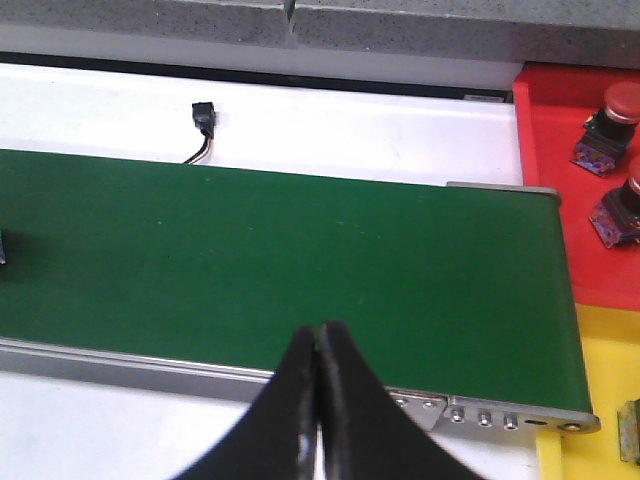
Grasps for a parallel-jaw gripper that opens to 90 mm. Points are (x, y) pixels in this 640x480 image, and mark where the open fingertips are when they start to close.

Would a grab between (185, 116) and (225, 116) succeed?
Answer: Yes

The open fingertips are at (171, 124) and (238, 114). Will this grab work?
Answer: Yes

